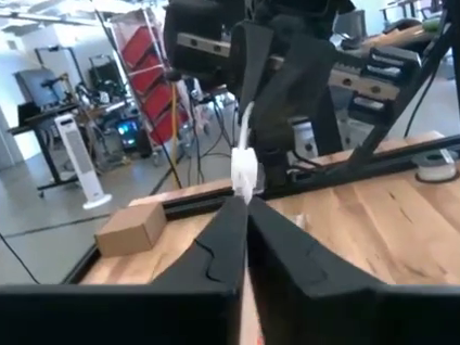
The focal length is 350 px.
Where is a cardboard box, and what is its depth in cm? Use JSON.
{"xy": [128, 235], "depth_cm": 64.6}
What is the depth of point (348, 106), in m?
0.272
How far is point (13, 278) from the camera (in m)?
2.427
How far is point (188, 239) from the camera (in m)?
0.644
